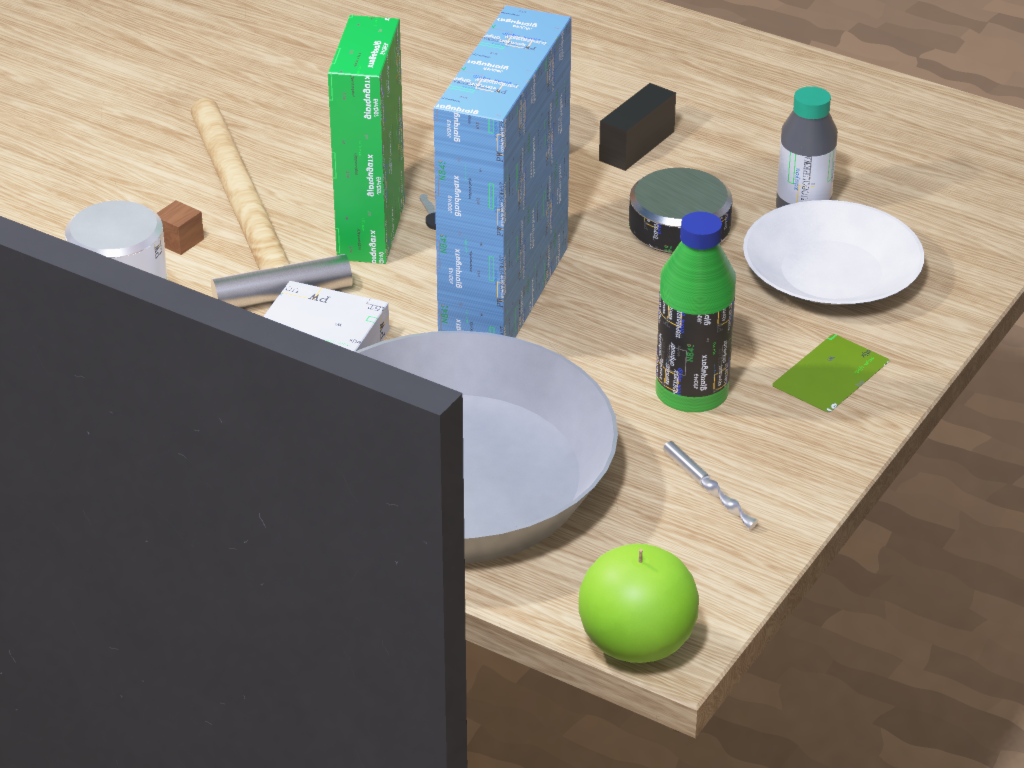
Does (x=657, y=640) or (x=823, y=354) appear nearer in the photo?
(x=657, y=640)

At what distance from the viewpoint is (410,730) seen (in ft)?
4.490

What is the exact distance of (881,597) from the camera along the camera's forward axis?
2.782m

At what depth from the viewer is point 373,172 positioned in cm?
207.8

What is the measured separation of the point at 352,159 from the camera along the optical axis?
207.3 centimetres

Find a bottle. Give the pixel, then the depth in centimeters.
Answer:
(695, 319), 192.6 centimeters

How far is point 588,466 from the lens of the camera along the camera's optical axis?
1907 millimetres

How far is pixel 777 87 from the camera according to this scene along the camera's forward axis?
235.1 cm

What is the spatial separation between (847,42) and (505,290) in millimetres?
1811

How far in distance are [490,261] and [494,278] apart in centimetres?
1.5

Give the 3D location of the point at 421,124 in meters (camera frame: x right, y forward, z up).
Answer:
(-0.080, 2.301, 0.229)

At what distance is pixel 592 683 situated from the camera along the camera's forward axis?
177.6cm

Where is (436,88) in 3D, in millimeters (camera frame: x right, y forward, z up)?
(-68, 2348, 266)

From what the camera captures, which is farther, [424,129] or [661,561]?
[424,129]

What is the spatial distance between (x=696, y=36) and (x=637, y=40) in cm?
5.6

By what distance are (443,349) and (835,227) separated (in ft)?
1.241

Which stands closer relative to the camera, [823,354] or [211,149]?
[823,354]

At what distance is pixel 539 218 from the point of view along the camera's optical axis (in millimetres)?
2048
